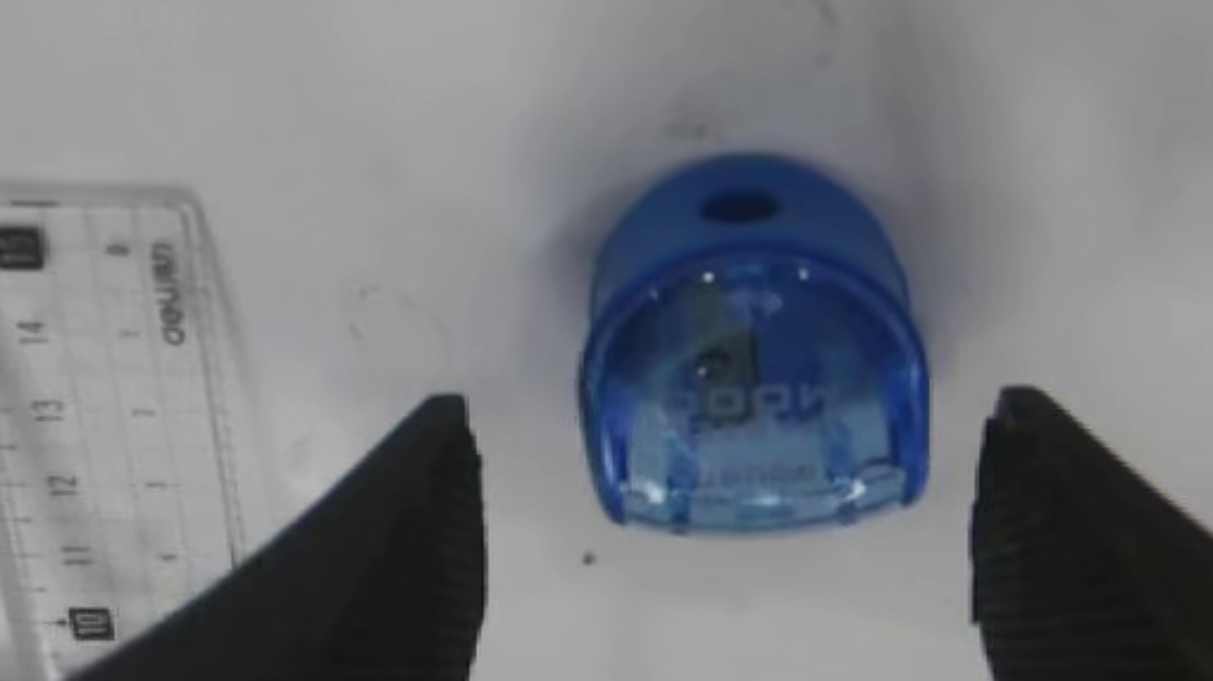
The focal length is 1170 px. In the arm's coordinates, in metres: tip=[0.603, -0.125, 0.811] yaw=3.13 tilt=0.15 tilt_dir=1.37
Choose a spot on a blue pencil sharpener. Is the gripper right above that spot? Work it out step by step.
Blue pencil sharpener: at (756, 346)
Where the gripper would land: (722, 425)
Error right in the image ≈ 0.004 m
Error up in the image ≈ 0.013 m
Image right, in the arm's axes = (cos(yaw), sin(yaw)) = (cos(3.13), sin(3.13)) = (-1.000, 0.012)
Image up, in the arm's axes = (-sin(yaw), cos(yaw)) = (-0.012, -1.000)
Move = error right × image right + error up × image up = 0.004 × (-1.000, 0.012) + 0.013 × (-0.012, -1.000) = (-0.004, -0.013) m
Goal = tip + move = (0.603, -0.125) + (-0.004, -0.013) = (0.599, -0.138) m
Distance to move = √((-0.004)² + (-0.013)²) = 0.014 m
Lined up (within 0.02 m)? 0.014 < 0.02, so yes
